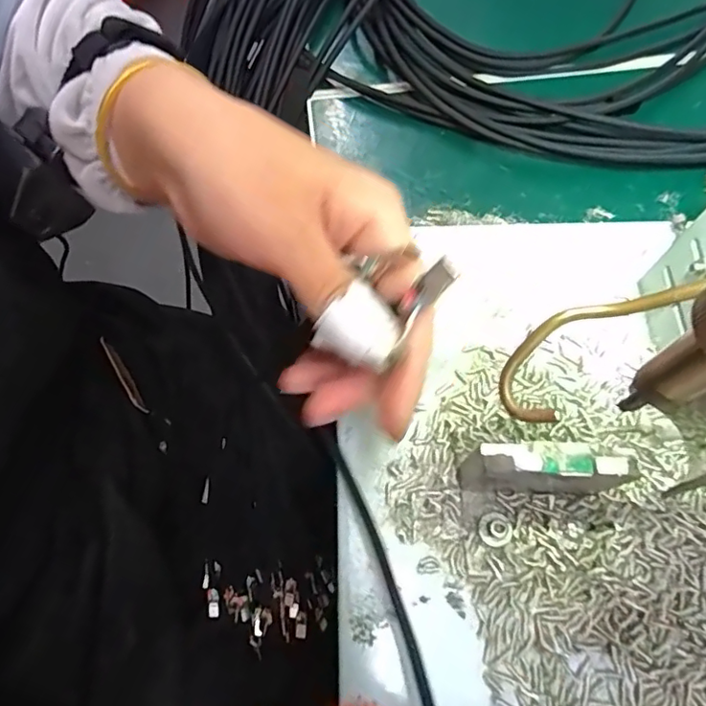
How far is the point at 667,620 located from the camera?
0.201m

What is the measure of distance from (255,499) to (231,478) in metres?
0.025

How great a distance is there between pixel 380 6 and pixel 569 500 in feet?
0.950

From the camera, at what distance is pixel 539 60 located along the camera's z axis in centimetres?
31.9

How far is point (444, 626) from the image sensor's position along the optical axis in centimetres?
20.1

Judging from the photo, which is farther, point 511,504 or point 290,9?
point 290,9

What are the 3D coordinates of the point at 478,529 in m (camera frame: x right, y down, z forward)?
(0.046, 0.066, 0.211)

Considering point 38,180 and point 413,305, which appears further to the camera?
point 38,180

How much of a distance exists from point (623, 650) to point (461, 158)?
0.237 metres

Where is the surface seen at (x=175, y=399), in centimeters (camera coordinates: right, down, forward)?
(-13.8, 3.7, 41.9)

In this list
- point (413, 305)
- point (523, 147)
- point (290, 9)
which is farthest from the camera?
point (290, 9)

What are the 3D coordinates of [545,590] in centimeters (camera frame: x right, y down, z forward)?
(6.9, 8.6, 20.5)

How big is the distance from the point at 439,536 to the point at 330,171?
138 millimetres

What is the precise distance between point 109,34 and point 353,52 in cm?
16.2

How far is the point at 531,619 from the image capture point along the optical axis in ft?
0.663

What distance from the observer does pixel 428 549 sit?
0.210 meters

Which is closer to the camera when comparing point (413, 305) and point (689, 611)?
point (413, 305)

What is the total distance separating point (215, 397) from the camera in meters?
0.429

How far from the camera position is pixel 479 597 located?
0.205 metres

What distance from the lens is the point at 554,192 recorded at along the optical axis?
11.57 inches

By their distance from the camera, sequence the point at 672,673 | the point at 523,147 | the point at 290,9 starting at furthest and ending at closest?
the point at 290,9 → the point at 523,147 → the point at 672,673

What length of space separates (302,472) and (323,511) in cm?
3.3

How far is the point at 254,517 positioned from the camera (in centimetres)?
42.0
